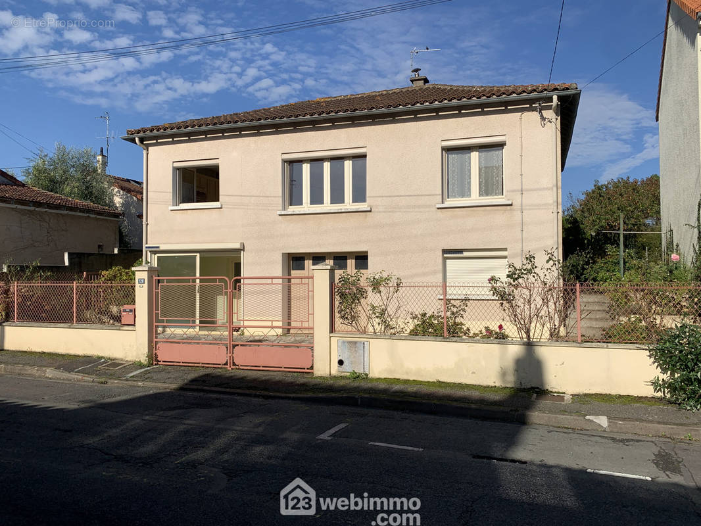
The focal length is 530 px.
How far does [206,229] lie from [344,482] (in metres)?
10.8

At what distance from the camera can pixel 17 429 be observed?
21.3 feet

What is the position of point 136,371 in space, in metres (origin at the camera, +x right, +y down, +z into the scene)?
(-4.19, 2.13, 10.30)

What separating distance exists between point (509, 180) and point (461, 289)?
107 inches

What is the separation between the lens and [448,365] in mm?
8875

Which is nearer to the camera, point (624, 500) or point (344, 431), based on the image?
point (624, 500)

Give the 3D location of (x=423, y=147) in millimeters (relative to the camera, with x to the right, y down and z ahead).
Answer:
(1747, -2774, 12648)

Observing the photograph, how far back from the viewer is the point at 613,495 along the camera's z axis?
4555 millimetres

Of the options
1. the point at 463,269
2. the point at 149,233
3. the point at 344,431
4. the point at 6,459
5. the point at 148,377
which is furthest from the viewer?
the point at 149,233

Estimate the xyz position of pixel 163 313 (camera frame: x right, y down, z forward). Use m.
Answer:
(-3.93, 1.06, 11.05)

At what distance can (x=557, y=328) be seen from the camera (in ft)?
27.9

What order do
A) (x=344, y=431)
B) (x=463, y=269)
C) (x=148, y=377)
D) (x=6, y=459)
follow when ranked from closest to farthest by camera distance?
(x=6, y=459)
(x=344, y=431)
(x=148, y=377)
(x=463, y=269)

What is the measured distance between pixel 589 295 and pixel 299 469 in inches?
213

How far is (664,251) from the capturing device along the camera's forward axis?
15.9m

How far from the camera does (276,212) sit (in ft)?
45.2

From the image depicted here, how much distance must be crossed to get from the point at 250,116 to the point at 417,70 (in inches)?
231

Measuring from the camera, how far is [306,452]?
5691 mm

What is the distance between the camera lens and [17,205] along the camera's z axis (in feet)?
56.6

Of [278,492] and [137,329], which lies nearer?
[278,492]

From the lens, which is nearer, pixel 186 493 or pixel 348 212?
pixel 186 493

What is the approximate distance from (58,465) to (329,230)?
897 cm

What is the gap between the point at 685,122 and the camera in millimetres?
12586

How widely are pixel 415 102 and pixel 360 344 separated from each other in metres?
6.25
